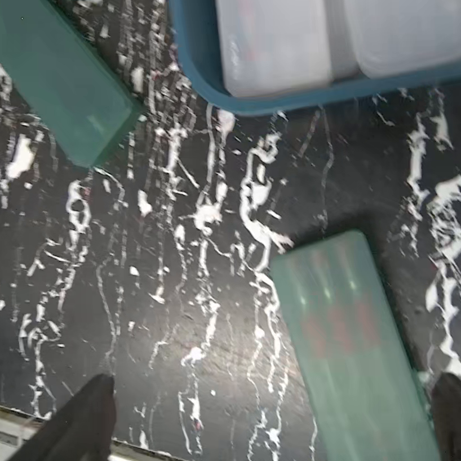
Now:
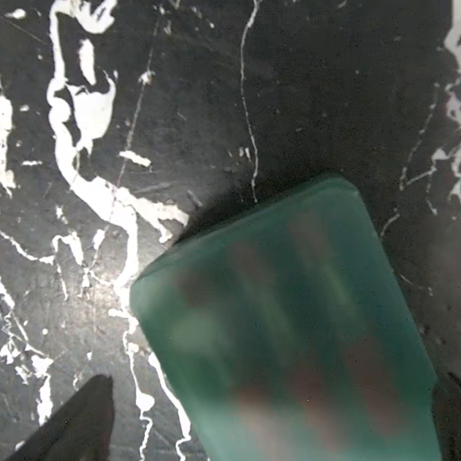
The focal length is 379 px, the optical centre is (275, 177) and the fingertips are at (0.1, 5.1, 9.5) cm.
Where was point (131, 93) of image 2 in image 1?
[276, 187]
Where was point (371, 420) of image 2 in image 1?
[363, 336]
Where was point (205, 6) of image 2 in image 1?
[311, 157]
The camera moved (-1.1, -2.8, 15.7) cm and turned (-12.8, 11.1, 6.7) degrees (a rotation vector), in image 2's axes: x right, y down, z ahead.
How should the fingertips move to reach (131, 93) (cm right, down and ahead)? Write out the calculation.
Same point in image 1: (276, 187)
Lens distortion: small
Corrected for the turn = (276, 187) rotated by (12.8, -11.1, -6.7) degrees = (197, 105)
Parallax in x = 197 − 131 = 66 px
Pixels from centre = 197 − 275 = -78 px
Depth = (focal length × move right − pixels from centre × move ahead) ÷ parallax = (379 × (-1.1) − (-78) × 15.7) ÷ 66 = (-416.9 − (-1224.6)) ÷ 66 = 807.7 ÷ 66 = 12.2 cm
Right of the camera ≈ -4.6 cm
Down from the camera ≈ -2.5 cm
From the fingertips = (right, down, depth) − fingertips = (-4.6, -2.5, 12.2) − (0.1, 5.1, 9.5) = (-4.7, -7.6, 2.7) cm
Would closing now pinch that exact spot? no
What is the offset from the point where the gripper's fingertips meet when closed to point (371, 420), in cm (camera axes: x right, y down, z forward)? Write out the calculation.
Same point in image 1: (363, 336)
Lens distortion: small
Corrected for the turn = (363, 336) rotated by (12.8, -11.1, -6.7) degrees = (296, 235)
Parallax in y = 235 − 420 = -185 px
Pixels from centre = 235 − 177 = 58 px
Depth = (focal length × move down − pixels from centre × move ahead) ÷ parallax = (379 × (-2.8) − 58 × 15.7) ÷ (-185) = (-1061.2 − 910.6) ÷ (-185) = -1971.8 ÷ (-185) = 10.7 cm
Right of the camera ≈ 2.7 cm
Down from the camera ≈ 6.4 cm
From the fingertips = (right, down, depth) − fingertips = (2.7, 6.4, 10.7) − (0.1, 5.1, 9.5) = (2.6, 1.3, 1.2) cm
Would closing now pinch that exact spot? maybe
